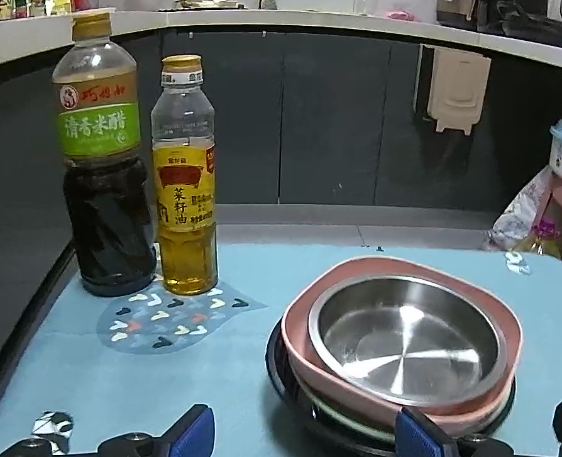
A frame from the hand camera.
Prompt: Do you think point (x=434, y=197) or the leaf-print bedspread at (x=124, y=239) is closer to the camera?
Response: not in this picture

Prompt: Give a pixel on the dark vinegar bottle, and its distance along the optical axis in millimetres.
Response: (x=104, y=161), 364 millimeters

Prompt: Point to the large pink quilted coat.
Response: not in frame

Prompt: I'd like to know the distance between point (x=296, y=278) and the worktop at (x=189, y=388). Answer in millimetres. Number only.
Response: 169

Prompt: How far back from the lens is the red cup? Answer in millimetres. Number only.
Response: no red cup in this image

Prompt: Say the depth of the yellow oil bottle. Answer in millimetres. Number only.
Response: 375

